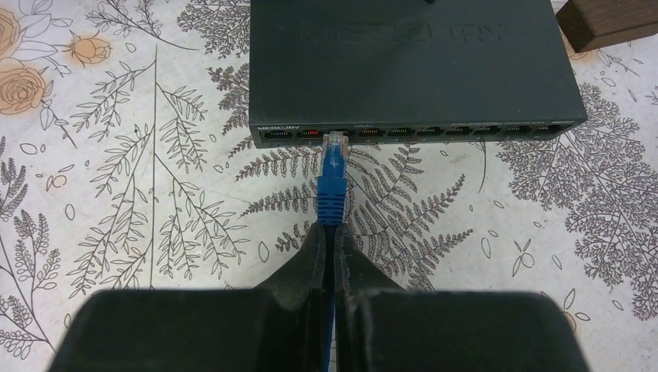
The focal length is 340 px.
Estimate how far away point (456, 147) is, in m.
0.17
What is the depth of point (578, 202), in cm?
17.1
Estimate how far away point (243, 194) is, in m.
0.16
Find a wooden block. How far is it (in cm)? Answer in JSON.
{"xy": [601, 23], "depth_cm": 18.9}
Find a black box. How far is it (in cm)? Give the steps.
Location: (382, 70)
Endpoints: (250, 74), (572, 74)
Span in the image = 572 - 250 = 322 px
True span ~ 15.5 cm
Distance = focal length * true span / span in the image = 340 * 15.5 / 322 = 16.4 cm
